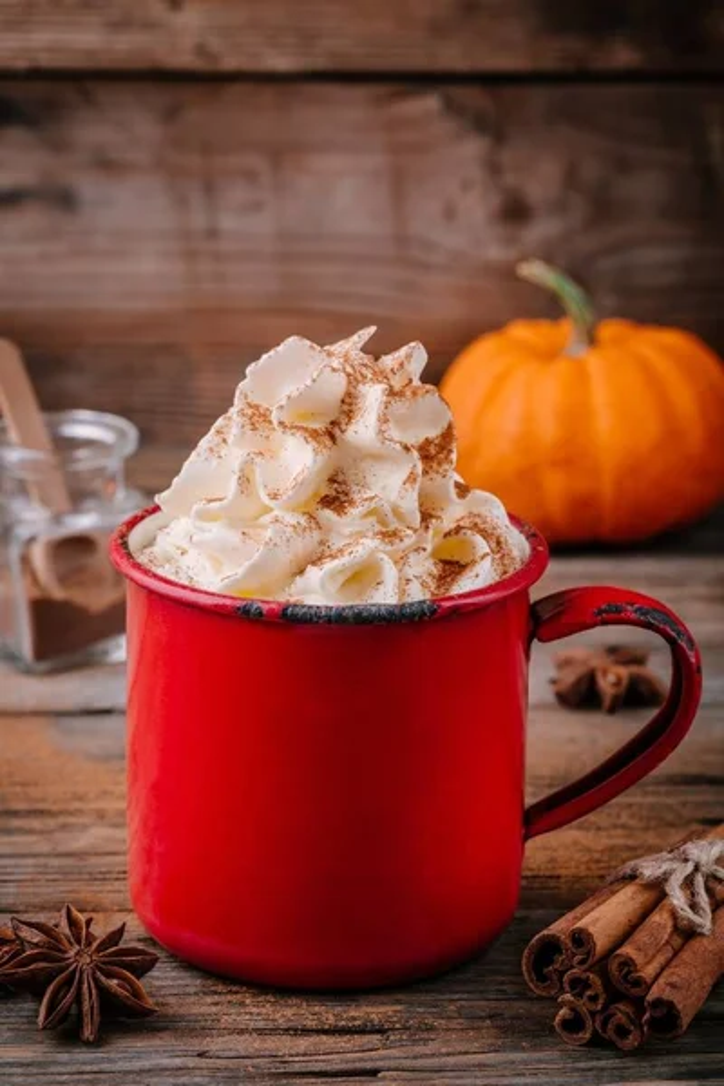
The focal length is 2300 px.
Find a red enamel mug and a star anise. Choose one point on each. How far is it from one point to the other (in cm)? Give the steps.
Red enamel mug: at (352, 770), depth ≈ 43.4 cm
Star anise: at (607, 679), depth ≈ 60.4 cm
Gap across the image ≈ 6.7 cm
Depth gap = 60.4 − 43.4 = 17.0 cm
Total distance = √(gap across the image² + depth gap²) = √(6.7² + 17.0²) = 18.3 cm
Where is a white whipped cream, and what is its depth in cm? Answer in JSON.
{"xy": [332, 487], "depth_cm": 46.2}
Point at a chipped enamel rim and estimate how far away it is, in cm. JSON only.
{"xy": [321, 610], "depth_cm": 42.6}
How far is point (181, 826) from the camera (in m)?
0.447
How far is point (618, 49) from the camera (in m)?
0.824
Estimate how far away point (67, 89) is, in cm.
82.9
